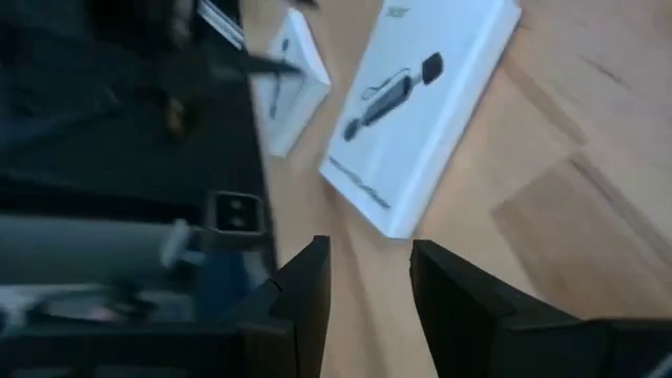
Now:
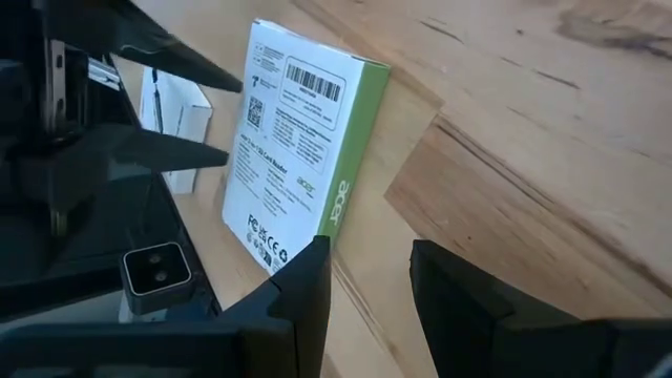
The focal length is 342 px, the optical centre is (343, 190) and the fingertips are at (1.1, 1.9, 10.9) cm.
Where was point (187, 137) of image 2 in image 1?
[294, 116]
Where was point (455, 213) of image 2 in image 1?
[565, 246]
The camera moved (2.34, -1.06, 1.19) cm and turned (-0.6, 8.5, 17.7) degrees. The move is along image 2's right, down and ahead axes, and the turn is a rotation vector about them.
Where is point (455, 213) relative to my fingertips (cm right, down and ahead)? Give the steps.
Same point in image 1: (565, 246)
Lens distortion: small
Without the rotation = (565, 246) rotated by (0.6, -8.5, -17.7) degrees = (505, 181)
Parallax in x = 505 - 455 = 50 px
Pixels from centre = 505 - 343 = 162 px
Depth = (focal length * move right - pixels from centre * move ahead) / parallax = (342 * 2.34 - 162 * 1.19) / 50 = (800.28 - 192.78) / 50 = 607.5 / 50 = 12.2 cm
Right of the camera = (x - centre x) * depth / focal length = (455 - 343) * 12.2 / 342 = 4.0 cm
Down from the camera = (y - centre y) * depth / focal length = (213 - 190) * 12.2 / 342 = 0.8 cm
Offset = (right, down, depth) - fingertips = (4.0, 0.8, 12.2) - (1.1, 1.9, 10.9) = (2.9, -1.1, 1.3) cm
Would closing now pinch that exact spot? maybe
